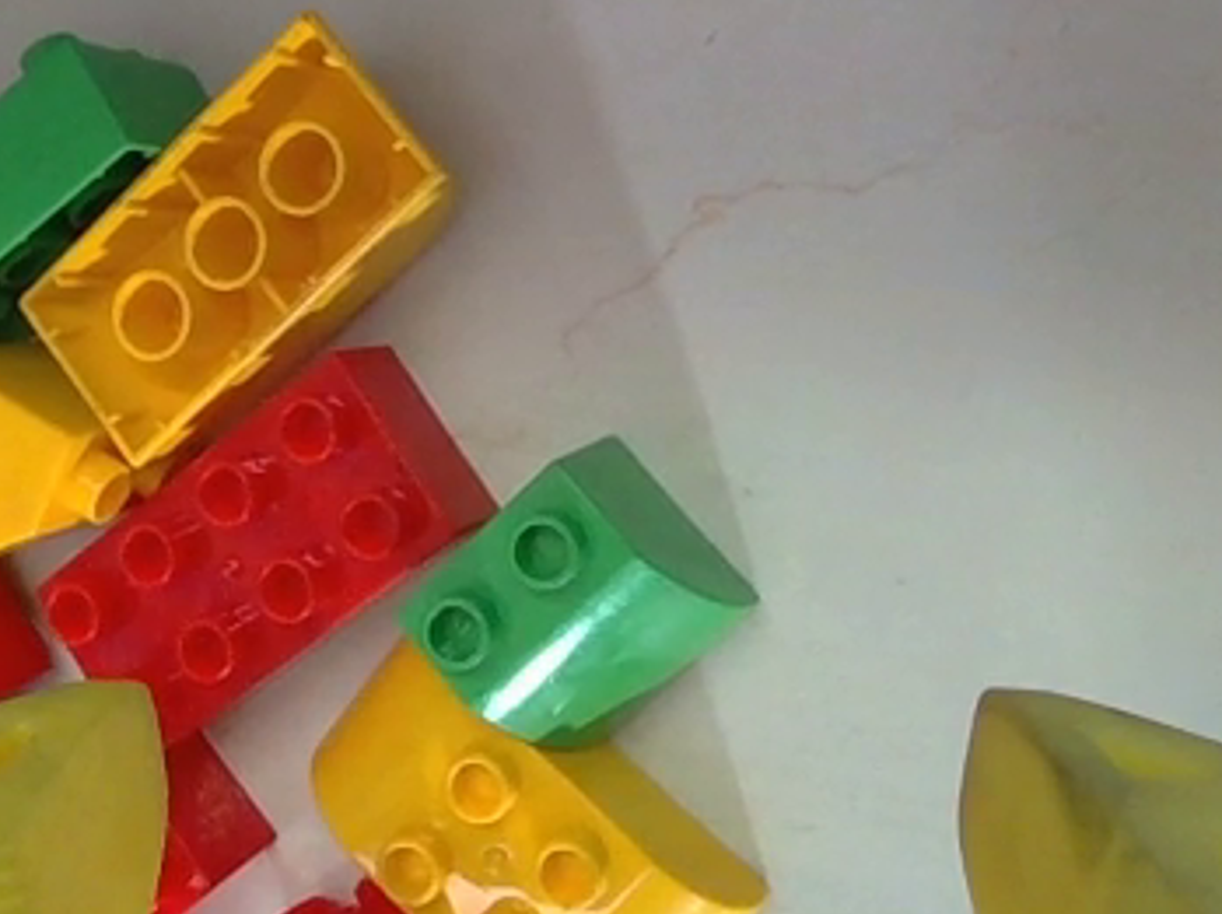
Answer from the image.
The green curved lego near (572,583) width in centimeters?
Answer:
I'd say 3.8 cm.
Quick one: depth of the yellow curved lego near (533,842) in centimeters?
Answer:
About 18.3 cm.
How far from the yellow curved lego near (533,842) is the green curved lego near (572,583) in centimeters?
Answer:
It comes to 3.9 cm.
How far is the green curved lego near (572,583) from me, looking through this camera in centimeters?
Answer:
The camera is 17.2 cm from the green curved lego near (572,583).
